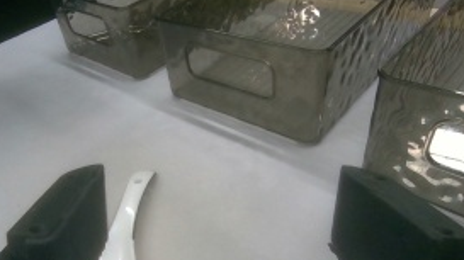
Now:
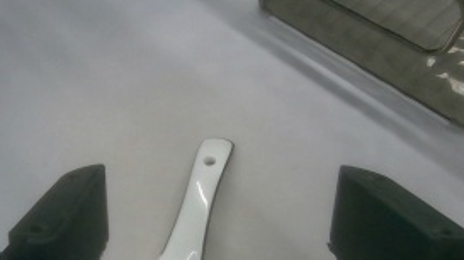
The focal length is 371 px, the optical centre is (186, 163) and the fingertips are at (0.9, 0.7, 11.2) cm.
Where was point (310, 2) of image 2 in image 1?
[201, 84]
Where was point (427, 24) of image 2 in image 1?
[262, 83]
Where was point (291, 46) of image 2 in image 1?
[195, 114]
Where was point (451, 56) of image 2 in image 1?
[278, 99]
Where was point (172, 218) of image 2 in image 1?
[112, 223]
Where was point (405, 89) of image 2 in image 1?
[266, 126]
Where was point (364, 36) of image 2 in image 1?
[233, 98]
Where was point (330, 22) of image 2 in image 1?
[215, 95]
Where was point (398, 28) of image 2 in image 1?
[248, 88]
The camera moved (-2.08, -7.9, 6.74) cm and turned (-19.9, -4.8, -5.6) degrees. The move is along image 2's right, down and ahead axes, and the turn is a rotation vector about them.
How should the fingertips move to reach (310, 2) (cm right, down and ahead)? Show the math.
Match in image 1: (201, 84)
Lens distortion: small
With the camera's turn undone = (201, 84) rotated by (19.9, 4.8, 5.6) degrees = (253, -65)
Disparity in y = -65 - 2 = -67 px
Pixels from centre = -65 - 163 = -228 px
Depth = (focal length * move down - pixels from centre * move ahead) / disparity = (371 * (-7.9) - (-228) * 6.74) / (-67) = (-2930.9 - (-1536.72)) / (-67) = -1394.18 / (-67) = 20.8 cm
Right of the camera = (x - centre x) * depth / focal length = (310 - 186) * 20.8 / 371 = 7.0 cm
Down from the camera = (y - centre y) * depth / focal length = (2 - 163) * 20.8 / 371 = -9.0 cm
From the fingertips = (right, down, depth) - fingertips = (7.0, -9.0, 20.8) - (0.9, 0.7, 11.2) = (6.1, -9.7, 9.6) cm
Between the fingers? no
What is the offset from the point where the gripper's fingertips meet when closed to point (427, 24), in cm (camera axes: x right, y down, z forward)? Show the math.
Match in image 1: (262, 83)
Lens distortion: small
With the camera's turn undone = (262, 83) rotated by (19.9, 4.8, 5.6) degrees = (325, -62)
Disparity in x = 325 - 427 = -102 px
Pixels from centre = 325 - 186 = 139 px
Depth = (focal length * move right - pixels from centre * move ahead) / disparity = (371 * (-2.08) - 139 * 6.74) / (-102) = (-771.68 - 936.86) / (-102) = -1708.54 / (-102) = 16.8 cm
Right of the camera = (x - centre x) * depth / focal length = (427 - 186) * 16.8 / 371 = 10.9 cm
Down from the camera = (y - centre y) * depth / focal length = (24 - 163) * 16.8 / 371 = -6.3 cm
From the fingertips = (right, down, depth) - fingertips = (10.9, -6.3, 16.8) - (0.9, 0.7, 11.2) = (10.0, -7.0, 5.6) cm
Between the fingers? no
